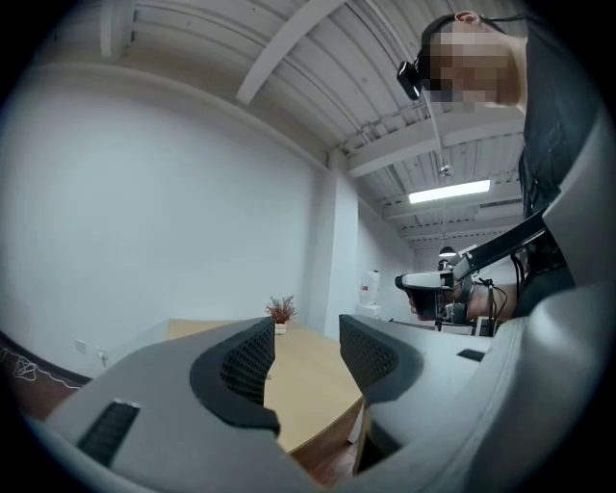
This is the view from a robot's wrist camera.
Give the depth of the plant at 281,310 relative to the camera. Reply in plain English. The plant at 281,310 has a depth from the camera of 96 cm.
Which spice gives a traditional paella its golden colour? Saffron
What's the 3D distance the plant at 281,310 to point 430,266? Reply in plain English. The straight-line distance between the plant at 281,310 and point 430,266 is 623 cm.
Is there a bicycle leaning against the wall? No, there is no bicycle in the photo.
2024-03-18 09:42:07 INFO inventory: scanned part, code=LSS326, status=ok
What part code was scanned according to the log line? LSS326
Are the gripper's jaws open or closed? The gripper is open, with a clear gap between its jaws.
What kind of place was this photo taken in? It is an indoor room with plain white walls and a white ceiling with exposed beams.
